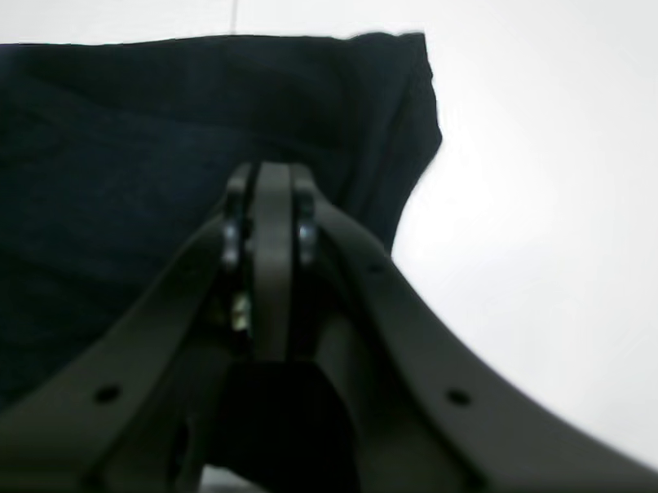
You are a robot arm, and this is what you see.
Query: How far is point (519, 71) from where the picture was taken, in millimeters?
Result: 223 mm.
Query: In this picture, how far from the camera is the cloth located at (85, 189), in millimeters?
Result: 181 mm.
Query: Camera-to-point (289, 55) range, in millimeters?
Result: 191 mm.
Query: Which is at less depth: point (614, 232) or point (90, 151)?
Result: Point (90, 151).
